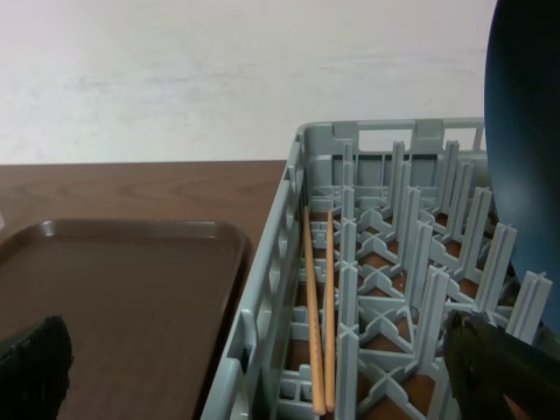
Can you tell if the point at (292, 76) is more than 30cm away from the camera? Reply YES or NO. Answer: YES.
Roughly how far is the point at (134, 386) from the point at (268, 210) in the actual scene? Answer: 26.9cm.
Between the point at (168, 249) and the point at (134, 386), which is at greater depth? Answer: The point at (168, 249).
